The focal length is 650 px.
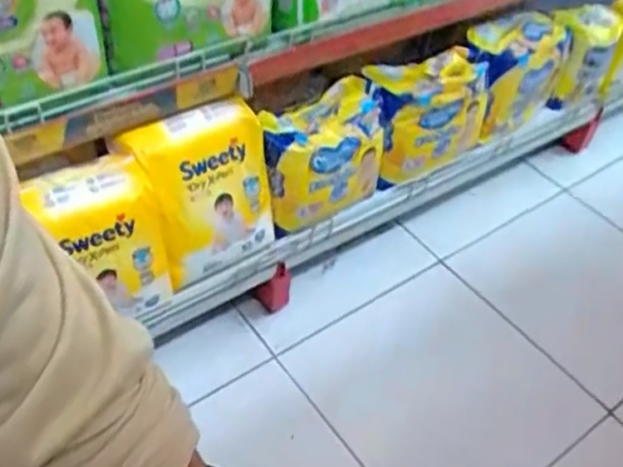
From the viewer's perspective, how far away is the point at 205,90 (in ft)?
2.79

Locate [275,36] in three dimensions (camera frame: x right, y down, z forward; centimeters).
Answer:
(-4.8, -26.4, 86.8)

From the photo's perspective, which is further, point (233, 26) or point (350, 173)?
point (350, 173)

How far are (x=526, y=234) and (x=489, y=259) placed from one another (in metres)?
0.11

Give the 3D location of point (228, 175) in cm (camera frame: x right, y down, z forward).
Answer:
(-11.8, -8.1, 91.2)

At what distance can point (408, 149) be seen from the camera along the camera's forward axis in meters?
1.12

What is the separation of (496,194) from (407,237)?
0.867ft

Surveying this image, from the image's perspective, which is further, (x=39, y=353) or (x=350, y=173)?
(x=350, y=173)

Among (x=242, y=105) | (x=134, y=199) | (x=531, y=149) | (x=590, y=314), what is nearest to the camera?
(x=134, y=199)

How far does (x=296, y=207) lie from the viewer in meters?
1.02

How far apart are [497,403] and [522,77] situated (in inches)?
25.46

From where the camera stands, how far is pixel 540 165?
1.57m

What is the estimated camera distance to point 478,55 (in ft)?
3.83

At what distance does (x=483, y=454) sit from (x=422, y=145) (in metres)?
0.67

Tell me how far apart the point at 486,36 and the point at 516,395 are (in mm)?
696

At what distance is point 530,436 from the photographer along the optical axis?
1297mm

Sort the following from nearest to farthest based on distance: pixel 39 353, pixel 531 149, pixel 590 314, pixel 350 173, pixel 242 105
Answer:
pixel 39 353, pixel 242 105, pixel 350 173, pixel 590 314, pixel 531 149

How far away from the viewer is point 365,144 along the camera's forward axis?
1013mm

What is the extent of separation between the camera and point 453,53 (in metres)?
1.16

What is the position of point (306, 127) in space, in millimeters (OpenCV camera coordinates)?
(-7, -165, 1006)

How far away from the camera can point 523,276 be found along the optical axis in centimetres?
140.0

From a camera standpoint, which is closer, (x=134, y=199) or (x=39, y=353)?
(x=39, y=353)

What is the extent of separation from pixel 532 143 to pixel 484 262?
312mm
